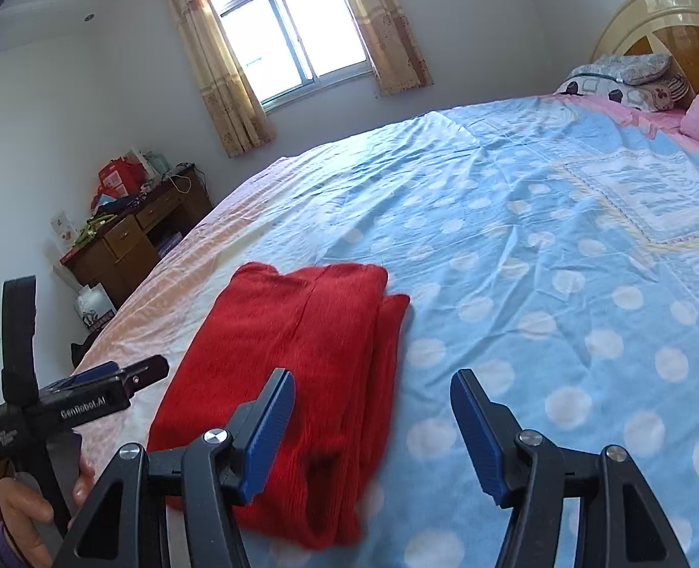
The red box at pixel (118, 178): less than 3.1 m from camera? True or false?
True

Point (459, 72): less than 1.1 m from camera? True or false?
False

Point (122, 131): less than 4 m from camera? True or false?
True

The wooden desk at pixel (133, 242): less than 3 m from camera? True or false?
True

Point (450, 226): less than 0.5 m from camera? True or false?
True

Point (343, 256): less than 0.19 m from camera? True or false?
False

